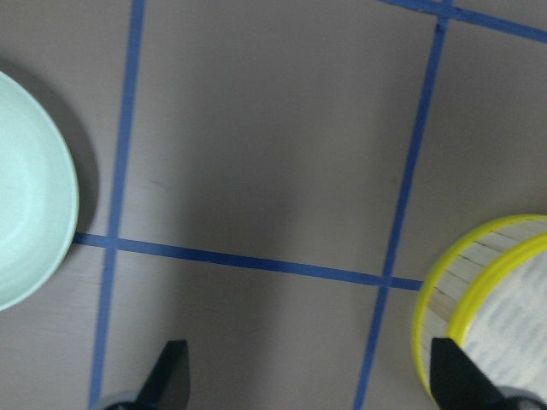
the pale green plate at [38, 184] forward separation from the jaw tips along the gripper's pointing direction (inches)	6
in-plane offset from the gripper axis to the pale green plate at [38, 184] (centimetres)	left: 20, up: 6
